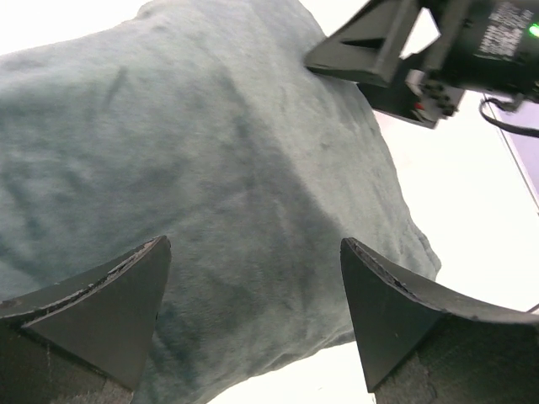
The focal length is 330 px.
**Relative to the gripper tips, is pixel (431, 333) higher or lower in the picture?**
Pixel (431, 333) is lower in the picture.

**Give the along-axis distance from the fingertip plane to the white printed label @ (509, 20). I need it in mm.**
Looks like 115 mm.

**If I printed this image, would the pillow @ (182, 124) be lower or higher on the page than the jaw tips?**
In the image, the pillow @ (182, 124) appears higher than the jaw tips.

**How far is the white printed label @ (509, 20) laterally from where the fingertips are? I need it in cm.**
About 14.0 cm right.

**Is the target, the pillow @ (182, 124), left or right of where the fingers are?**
My answer: left.

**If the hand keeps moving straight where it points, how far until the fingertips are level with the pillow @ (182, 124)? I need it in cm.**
It's 7.5 cm.

